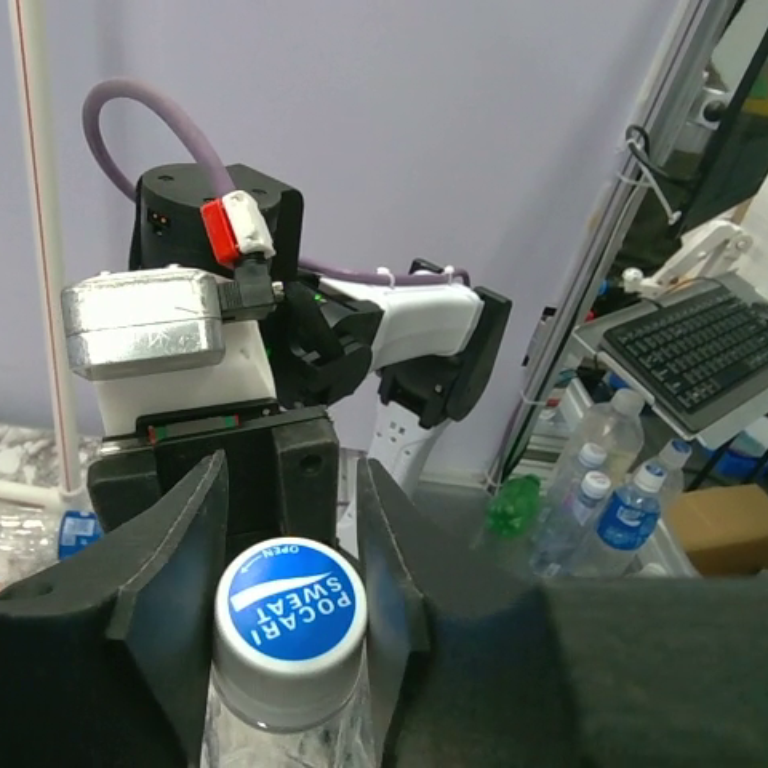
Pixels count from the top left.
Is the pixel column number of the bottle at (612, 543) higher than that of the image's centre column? yes
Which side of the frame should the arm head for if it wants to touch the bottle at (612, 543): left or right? right
